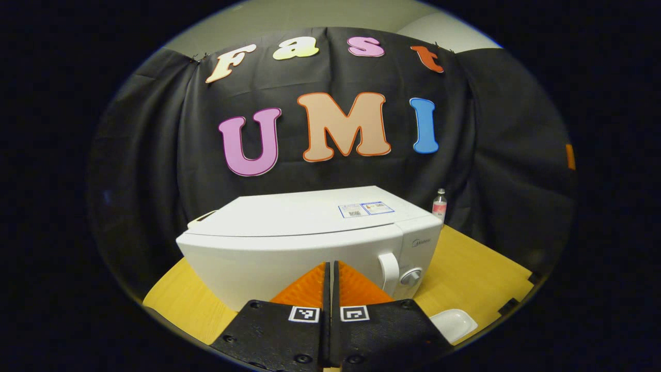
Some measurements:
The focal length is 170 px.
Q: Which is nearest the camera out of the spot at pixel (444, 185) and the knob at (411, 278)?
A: knob at (411, 278)
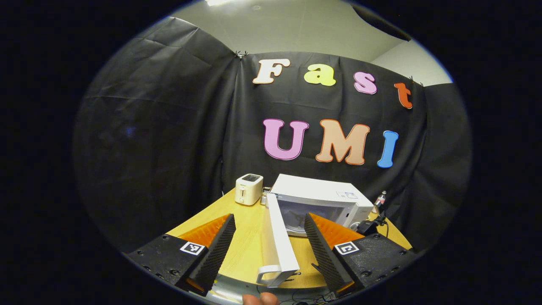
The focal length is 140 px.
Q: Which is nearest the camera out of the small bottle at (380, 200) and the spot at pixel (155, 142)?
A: spot at pixel (155, 142)
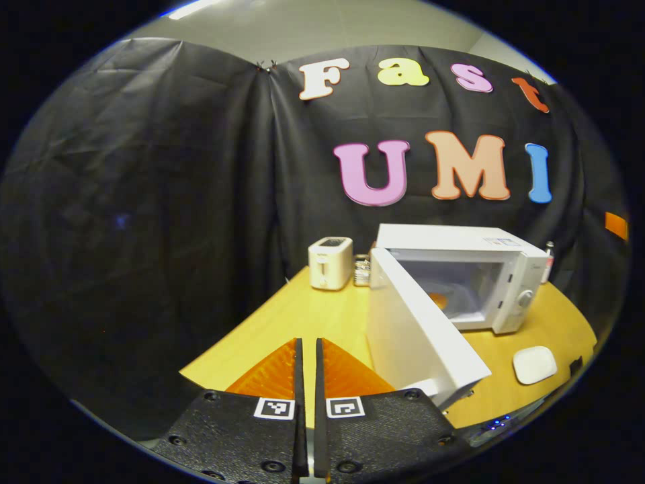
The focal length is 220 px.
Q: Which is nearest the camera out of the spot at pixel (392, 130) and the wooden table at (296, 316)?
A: wooden table at (296, 316)
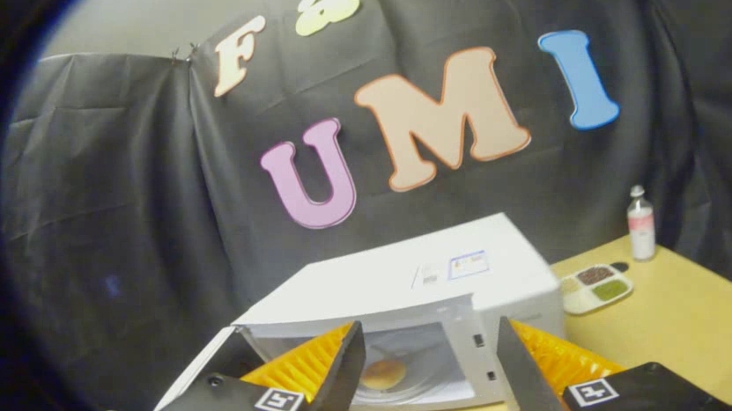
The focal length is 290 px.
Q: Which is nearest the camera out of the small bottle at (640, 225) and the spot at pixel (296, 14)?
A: small bottle at (640, 225)
